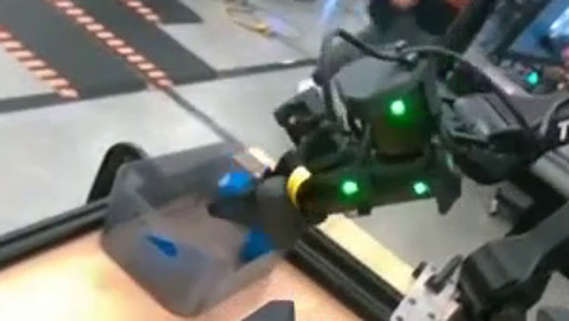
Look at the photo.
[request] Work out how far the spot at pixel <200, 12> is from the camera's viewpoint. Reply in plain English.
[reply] Around 3.90 meters.
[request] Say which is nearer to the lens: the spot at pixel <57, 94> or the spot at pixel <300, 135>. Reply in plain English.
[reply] Pretty sure it's the spot at pixel <300, 135>.
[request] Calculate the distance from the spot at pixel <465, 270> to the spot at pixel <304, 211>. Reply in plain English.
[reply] Approximately 0.24 meters.
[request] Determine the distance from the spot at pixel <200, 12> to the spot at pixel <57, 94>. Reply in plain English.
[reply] That's roughly 1.64 meters.
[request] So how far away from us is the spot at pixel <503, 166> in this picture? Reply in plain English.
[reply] Maybe 0.51 meters.
